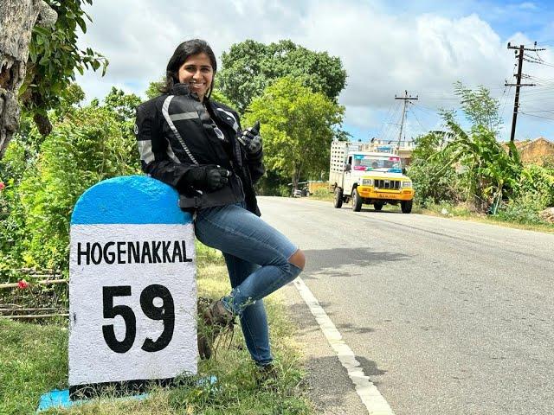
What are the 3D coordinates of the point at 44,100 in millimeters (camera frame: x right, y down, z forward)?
(-1796, -826, 4781)

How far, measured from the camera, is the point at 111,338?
3.25m

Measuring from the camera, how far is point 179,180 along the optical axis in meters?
3.20

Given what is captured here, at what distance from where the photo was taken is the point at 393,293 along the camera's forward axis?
23.5 feet

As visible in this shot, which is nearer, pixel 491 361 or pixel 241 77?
pixel 491 361

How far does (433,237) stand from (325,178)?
48818mm

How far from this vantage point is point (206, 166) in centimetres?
316

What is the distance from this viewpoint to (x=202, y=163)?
3240 mm

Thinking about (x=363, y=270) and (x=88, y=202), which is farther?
(x=363, y=270)

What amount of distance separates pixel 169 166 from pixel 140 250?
0.47m

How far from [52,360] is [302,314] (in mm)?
2897

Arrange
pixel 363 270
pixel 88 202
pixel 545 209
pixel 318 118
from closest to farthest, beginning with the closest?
pixel 88 202 < pixel 363 270 < pixel 545 209 < pixel 318 118

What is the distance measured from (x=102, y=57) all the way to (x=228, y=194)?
2282 mm

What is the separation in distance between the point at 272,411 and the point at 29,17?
2230 millimetres

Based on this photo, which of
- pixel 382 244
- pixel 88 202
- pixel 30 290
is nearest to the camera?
pixel 88 202

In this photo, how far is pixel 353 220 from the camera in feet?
59.7

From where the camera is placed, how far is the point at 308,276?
27.8 feet

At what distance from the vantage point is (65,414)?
9.82 ft

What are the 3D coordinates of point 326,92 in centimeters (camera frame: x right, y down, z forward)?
(478, -1111, 5947)

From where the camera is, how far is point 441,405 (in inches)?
142

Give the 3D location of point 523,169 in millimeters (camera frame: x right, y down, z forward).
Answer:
(9303, -1455, 23375)

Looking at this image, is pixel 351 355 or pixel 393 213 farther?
pixel 393 213

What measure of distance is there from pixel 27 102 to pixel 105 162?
3.85ft
